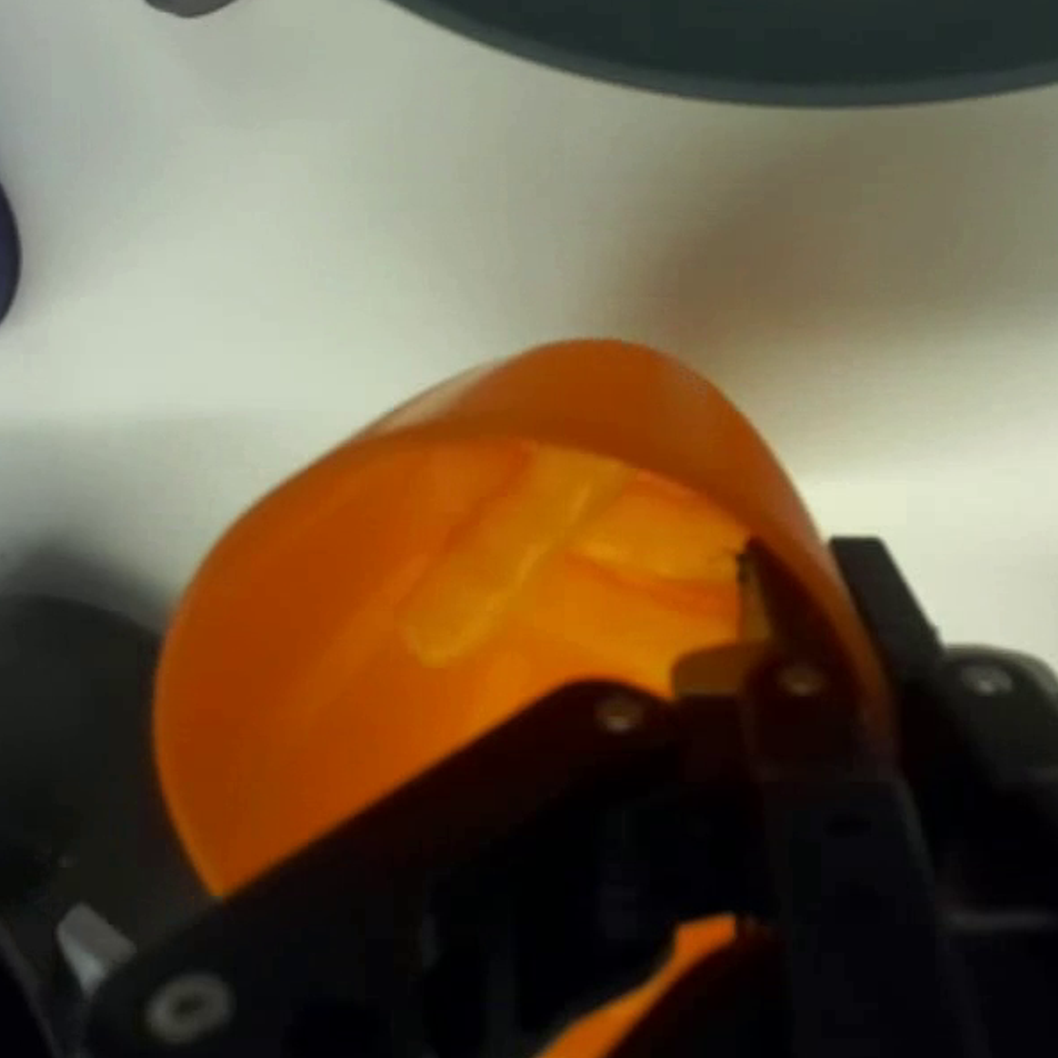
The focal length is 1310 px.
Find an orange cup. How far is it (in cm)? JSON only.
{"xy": [488, 558], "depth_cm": 19.7}
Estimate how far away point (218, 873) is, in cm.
16.1
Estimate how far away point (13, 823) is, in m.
0.219
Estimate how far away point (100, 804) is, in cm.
23.4
